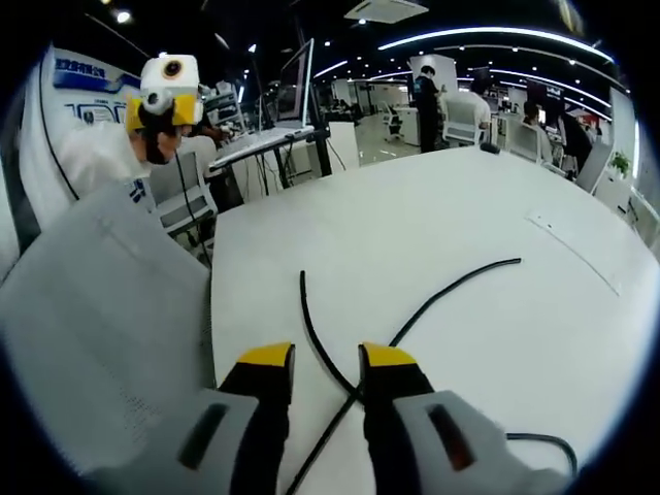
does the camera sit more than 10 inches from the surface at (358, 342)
No
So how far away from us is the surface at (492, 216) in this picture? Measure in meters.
0.323 meters
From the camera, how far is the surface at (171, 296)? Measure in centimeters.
23.1 centimeters
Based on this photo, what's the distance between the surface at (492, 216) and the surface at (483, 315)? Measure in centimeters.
23.5 centimeters
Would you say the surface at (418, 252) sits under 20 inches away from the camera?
Yes
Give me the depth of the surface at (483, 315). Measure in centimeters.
18.7 centimeters
